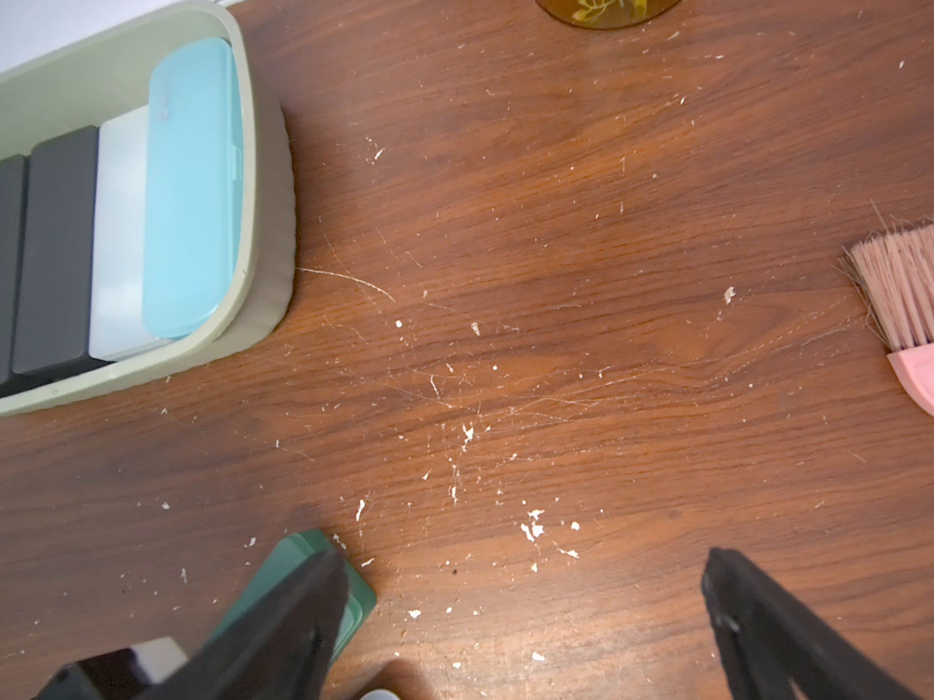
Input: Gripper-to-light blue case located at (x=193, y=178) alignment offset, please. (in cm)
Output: left by 23.1 cm, up by 6.6 cm
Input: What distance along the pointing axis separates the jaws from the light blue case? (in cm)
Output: 24.6 cm
